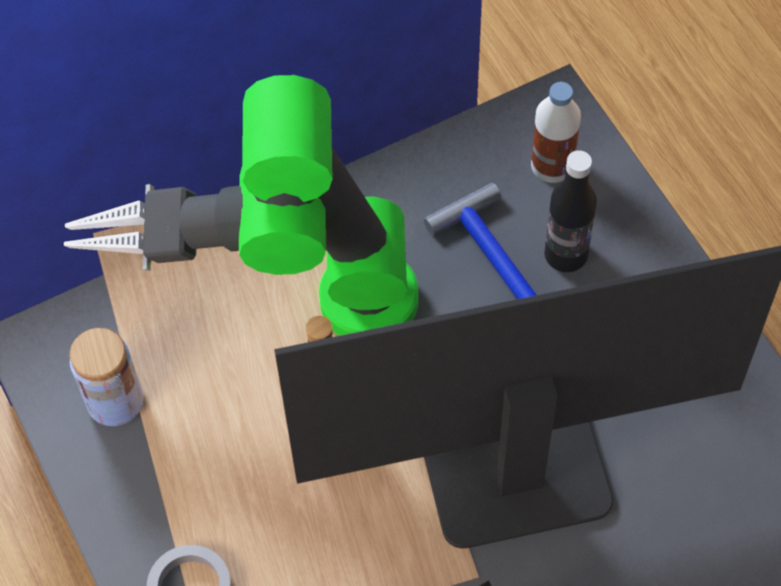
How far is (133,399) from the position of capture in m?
2.23

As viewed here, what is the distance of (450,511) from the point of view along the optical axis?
86.02 inches

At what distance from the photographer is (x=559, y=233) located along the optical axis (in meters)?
2.28

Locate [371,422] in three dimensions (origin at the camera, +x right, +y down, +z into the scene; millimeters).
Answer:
(-22, 148, 1978)

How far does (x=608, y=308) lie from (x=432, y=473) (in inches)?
17.66

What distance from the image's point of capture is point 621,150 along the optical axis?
245.4 centimetres

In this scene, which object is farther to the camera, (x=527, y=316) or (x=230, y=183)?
(x=230, y=183)

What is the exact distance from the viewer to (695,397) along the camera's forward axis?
6.962 feet

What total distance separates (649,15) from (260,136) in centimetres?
172.4

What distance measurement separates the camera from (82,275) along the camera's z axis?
286.7 cm

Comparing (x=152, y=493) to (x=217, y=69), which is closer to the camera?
(x=152, y=493)

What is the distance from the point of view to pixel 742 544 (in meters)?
2.17

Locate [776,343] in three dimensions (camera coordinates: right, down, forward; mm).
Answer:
(696, 92, 3132)

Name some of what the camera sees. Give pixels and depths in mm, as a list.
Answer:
- jar (106, 377): 2140 mm

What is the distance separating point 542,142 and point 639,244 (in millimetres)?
194

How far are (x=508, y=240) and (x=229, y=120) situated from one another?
56.4 cm

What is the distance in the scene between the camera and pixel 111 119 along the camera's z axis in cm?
256.5

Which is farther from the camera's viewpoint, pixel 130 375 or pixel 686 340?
pixel 130 375
